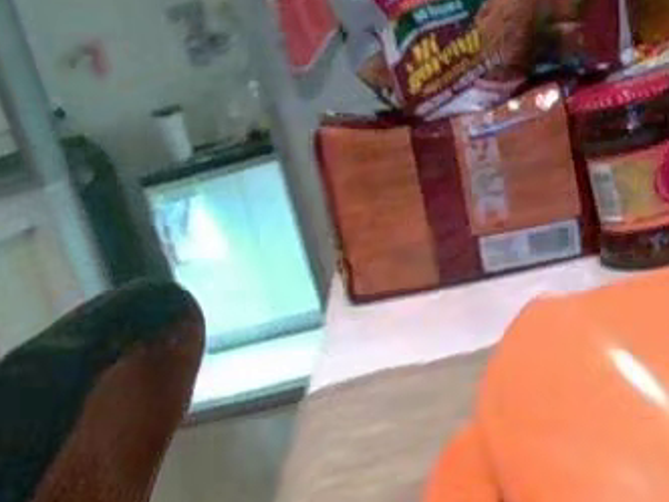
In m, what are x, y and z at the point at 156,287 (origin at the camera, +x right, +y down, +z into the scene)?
(-0.021, 0.004, 0.098)

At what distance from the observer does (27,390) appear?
7.2 centimetres

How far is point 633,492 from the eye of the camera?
202 mm

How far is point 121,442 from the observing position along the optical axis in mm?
80

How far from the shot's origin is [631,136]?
45.5cm

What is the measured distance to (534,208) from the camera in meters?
0.520

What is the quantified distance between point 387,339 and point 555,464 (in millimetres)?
297

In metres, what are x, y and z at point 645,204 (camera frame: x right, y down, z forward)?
(0.179, -0.027, 0.462)

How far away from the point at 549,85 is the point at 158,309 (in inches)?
17.91

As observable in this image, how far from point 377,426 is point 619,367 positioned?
0.152m

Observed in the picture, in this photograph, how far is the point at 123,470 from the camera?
82 millimetres

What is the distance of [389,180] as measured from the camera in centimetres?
52.9

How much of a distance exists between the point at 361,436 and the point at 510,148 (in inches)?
9.09

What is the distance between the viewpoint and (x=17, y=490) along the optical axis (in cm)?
6.2

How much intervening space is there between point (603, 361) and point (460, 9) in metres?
0.326

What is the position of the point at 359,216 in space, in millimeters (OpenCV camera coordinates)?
(17, -22, 542)

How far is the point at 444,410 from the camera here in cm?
36.3
